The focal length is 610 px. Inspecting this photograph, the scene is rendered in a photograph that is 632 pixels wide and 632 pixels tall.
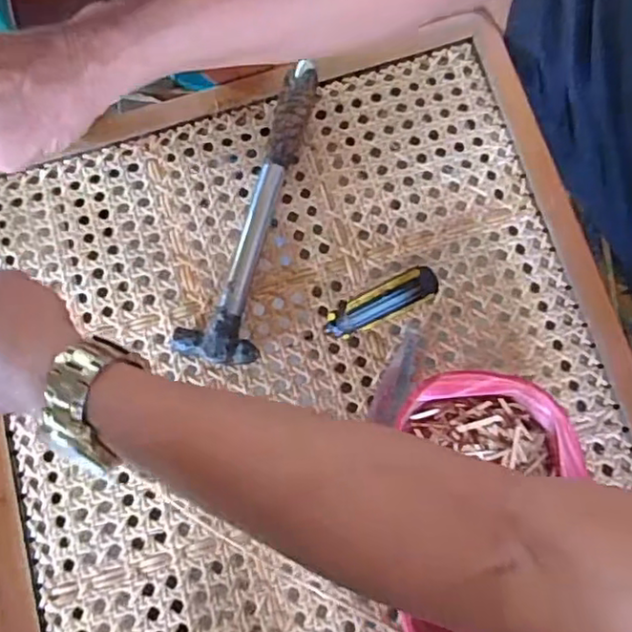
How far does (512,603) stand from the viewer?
0.778 feet

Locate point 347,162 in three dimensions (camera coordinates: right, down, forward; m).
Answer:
(0.025, -0.119, 0.476)

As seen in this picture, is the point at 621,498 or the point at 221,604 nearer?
the point at 621,498

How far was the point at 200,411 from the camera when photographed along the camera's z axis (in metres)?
0.282

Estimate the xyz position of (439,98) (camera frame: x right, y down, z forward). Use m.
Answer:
(0.098, -0.172, 0.484)

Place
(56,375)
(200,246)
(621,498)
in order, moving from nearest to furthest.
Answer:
(621,498)
(56,375)
(200,246)

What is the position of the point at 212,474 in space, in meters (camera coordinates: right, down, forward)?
(-0.046, 0.070, 0.271)

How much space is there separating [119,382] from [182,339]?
14.8cm

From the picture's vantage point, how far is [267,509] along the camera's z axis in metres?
0.266

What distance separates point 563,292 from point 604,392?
0.253ft

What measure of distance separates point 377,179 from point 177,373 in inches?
8.28

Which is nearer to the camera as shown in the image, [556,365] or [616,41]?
[556,365]

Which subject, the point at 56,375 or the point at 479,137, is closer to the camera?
the point at 56,375

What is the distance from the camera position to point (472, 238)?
461 mm

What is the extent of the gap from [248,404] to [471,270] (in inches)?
9.03

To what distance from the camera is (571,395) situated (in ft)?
1.430

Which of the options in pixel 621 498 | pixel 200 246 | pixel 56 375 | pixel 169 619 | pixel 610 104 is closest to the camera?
pixel 621 498

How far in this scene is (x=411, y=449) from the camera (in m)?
0.285

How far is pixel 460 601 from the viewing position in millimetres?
246

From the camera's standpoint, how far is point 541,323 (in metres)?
0.445

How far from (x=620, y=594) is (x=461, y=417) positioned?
0.209 metres

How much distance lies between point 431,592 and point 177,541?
22.1 cm

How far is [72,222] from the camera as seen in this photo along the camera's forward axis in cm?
46.9
